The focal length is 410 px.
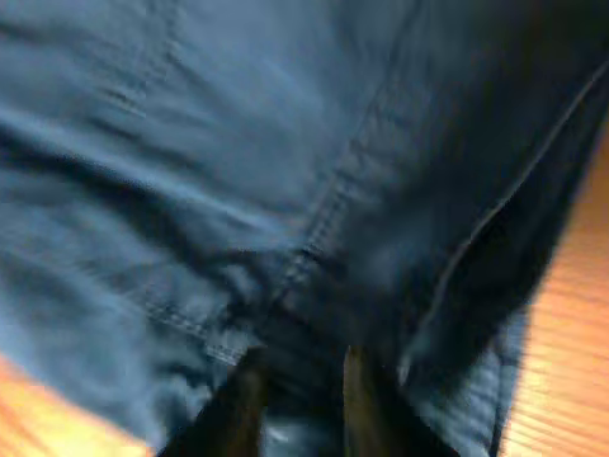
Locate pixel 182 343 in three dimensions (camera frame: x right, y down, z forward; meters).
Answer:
(-0.051, 0.048, 0.172)

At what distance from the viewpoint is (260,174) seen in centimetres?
14.0

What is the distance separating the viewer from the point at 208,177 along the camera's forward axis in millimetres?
147

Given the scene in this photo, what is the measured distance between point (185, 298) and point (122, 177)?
0.05 meters

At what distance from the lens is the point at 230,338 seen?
16.3 cm

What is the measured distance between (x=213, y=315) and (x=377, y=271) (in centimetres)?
6.9

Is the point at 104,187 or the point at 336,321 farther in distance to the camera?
the point at 104,187

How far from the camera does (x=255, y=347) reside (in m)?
0.16

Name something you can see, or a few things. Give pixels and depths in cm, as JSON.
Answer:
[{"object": "shorts", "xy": [220, 151], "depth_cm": 14.3}]

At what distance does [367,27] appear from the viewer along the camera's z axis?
11.6cm

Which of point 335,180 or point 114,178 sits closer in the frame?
point 335,180

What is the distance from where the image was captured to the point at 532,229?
0.11 m

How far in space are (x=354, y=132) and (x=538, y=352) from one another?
0.09 meters

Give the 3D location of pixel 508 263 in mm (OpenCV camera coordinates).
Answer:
(58, 10, 118)

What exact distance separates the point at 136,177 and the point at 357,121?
3.50 inches

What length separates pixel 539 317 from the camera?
4.80 inches

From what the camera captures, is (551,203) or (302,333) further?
(302,333)

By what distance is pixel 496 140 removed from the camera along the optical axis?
0.11 metres
